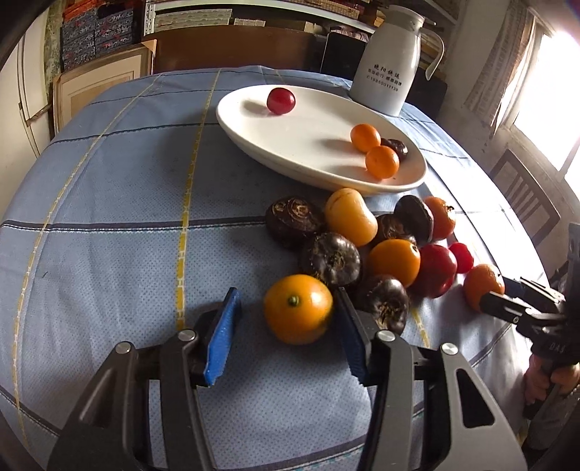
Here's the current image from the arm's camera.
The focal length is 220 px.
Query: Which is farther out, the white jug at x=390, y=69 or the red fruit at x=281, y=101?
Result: That would be the white jug.
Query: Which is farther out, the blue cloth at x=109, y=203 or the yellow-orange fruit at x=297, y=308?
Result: That would be the blue cloth.
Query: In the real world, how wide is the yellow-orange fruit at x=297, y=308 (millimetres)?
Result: 33 mm, roughly.
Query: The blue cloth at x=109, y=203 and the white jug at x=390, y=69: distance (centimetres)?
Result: I get 55.5 cm.
